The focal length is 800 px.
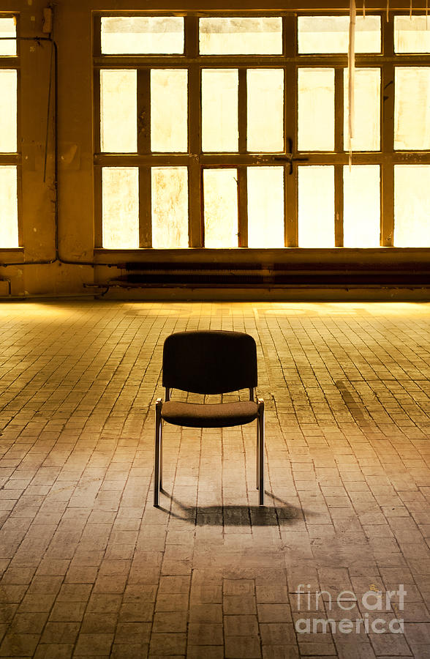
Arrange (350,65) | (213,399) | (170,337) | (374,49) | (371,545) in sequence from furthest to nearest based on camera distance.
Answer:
(374,49) > (350,65) > (213,399) > (170,337) > (371,545)

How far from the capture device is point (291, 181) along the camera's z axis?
47.7 ft

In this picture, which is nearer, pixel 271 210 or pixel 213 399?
pixel 213 399

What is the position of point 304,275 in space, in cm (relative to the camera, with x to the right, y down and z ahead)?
(162, -97, 1449)

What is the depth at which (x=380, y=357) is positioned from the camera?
902 centimetres

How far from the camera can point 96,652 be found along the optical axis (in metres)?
2.96

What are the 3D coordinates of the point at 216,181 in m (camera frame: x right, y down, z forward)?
(0.03, -2.69, 14.62)

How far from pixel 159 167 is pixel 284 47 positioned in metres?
3.08

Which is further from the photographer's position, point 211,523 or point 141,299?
point 141,299

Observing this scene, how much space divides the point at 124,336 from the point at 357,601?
742 cm

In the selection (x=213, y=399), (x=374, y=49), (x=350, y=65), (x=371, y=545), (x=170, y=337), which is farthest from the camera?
(x=374, y=49)

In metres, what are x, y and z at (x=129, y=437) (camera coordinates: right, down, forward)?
(-0.63, 0.79, 5.88)

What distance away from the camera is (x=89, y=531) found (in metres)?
4.08

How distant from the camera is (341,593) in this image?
3395 mm

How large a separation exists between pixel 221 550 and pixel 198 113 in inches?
459

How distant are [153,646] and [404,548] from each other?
144 cm

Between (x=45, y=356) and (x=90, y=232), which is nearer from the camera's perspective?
(x=45, y=356)

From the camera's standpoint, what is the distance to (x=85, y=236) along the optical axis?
1448 centimetres

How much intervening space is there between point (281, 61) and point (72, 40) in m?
3.73

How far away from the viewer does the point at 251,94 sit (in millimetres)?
14414

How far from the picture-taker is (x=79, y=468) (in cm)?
513

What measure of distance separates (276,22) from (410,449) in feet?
35.5

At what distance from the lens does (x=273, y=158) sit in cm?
1450
